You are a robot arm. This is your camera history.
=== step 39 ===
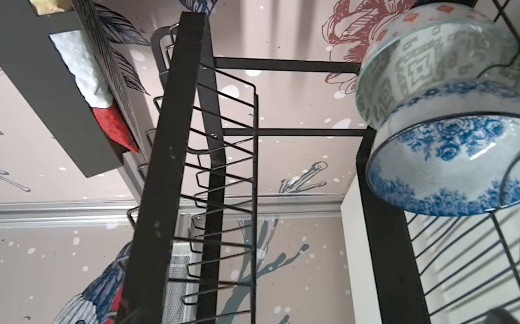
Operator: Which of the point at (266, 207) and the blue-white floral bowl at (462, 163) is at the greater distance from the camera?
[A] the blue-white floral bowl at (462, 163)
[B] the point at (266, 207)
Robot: B
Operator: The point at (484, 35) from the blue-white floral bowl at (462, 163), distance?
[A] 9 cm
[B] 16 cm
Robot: A
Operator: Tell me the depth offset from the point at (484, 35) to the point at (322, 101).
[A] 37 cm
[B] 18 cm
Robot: A
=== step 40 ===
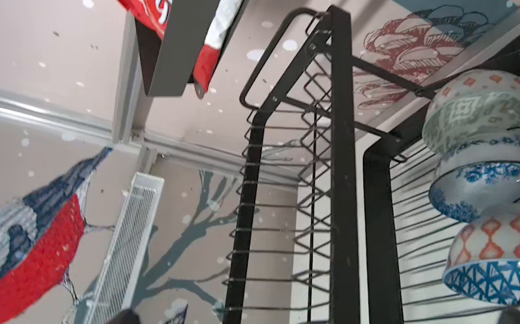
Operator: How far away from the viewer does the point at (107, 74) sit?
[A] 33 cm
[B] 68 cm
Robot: B
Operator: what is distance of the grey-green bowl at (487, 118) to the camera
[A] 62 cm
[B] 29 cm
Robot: B
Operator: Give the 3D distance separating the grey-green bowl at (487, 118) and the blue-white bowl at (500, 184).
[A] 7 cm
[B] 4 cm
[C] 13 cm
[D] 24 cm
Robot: A
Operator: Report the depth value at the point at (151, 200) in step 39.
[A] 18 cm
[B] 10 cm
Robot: A
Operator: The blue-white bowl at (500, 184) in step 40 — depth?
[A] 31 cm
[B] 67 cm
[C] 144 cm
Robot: A
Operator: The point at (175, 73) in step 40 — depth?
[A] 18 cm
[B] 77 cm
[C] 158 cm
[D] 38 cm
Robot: D
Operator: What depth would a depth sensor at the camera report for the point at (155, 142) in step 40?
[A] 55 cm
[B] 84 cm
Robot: B
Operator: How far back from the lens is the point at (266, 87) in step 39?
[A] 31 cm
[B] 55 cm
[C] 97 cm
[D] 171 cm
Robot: B
